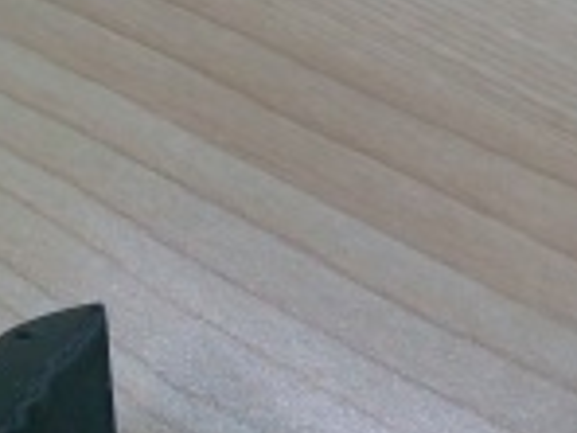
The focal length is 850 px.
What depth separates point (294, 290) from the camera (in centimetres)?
11.8

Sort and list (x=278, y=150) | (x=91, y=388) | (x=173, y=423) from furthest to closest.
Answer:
(x=278, y=150) → (x=173, y=423) → (x=91, y=388)

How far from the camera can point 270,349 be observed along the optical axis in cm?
11.4

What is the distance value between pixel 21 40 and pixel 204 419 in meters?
0.076

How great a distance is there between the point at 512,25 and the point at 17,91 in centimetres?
8.3

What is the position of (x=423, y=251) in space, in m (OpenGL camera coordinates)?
(0.019, -0.005, -0.121)

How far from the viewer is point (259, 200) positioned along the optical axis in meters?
0.128

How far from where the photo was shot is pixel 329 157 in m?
0.131

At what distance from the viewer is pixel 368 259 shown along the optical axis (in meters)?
0.121

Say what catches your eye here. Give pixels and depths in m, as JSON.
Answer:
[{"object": "wooden table", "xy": [391, 138], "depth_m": 0.133}]

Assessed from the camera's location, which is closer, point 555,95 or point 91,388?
point 91,388

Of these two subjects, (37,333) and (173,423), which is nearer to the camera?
(37,333)

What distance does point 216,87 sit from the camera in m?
0.141

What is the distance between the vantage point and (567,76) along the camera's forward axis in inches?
5.47

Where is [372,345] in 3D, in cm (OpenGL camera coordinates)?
(1.1, -1.7, -11.3)

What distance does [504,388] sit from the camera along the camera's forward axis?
109 mm

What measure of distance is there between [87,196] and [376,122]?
46 mm
